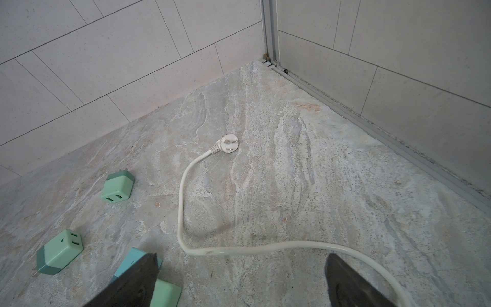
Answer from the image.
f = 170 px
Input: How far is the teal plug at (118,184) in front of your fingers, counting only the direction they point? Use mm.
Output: About 194mm.
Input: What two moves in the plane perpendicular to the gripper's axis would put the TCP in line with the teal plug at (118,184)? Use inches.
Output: 7.9in to the left / 2.9in down.
